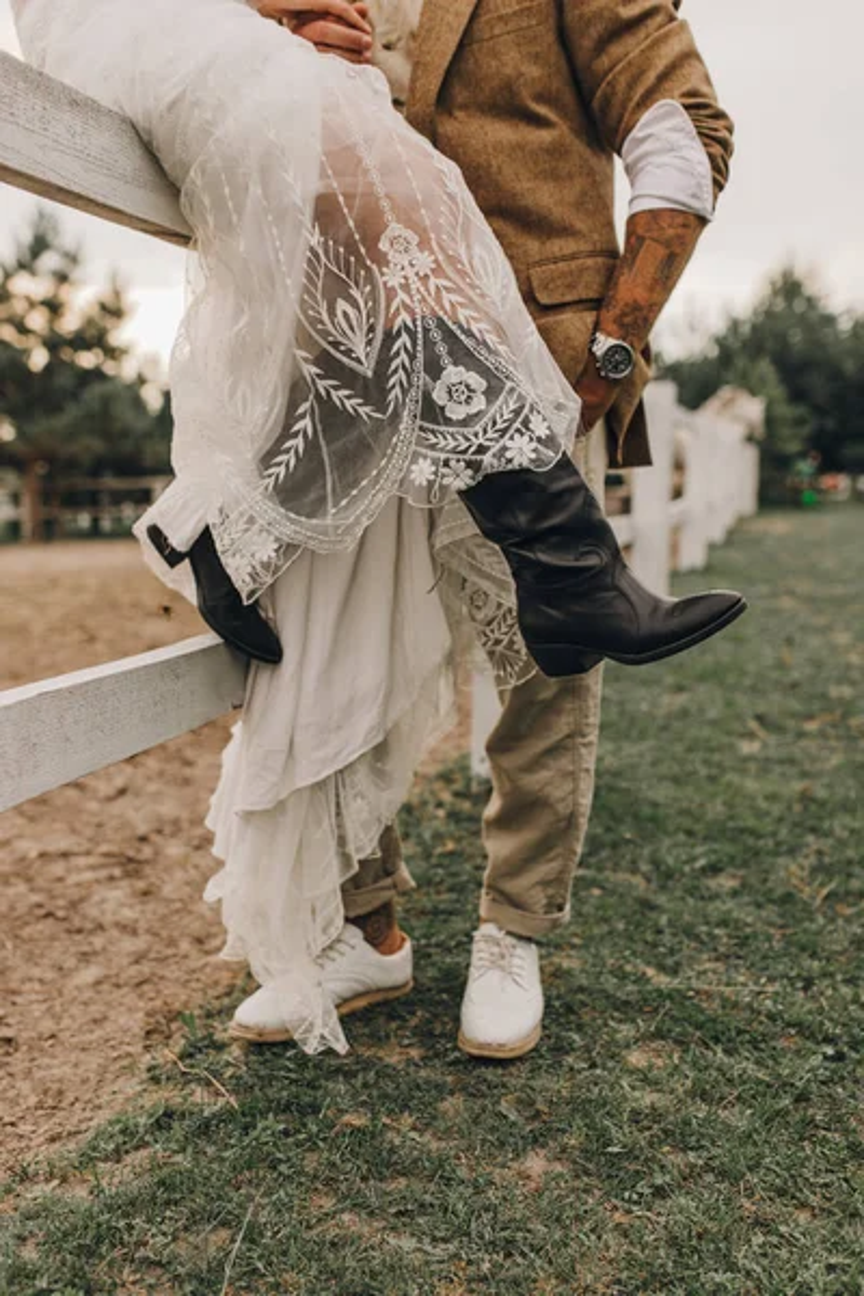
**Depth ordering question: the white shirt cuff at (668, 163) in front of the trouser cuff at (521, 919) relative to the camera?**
Yes

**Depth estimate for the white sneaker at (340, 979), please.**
232.5 cm.

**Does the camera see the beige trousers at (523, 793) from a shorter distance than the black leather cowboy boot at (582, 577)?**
No

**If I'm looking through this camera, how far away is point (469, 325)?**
Estimated at 188.8 cm.

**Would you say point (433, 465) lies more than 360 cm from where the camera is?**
No

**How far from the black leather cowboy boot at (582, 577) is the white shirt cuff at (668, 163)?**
Estimated: 53.7 cm.

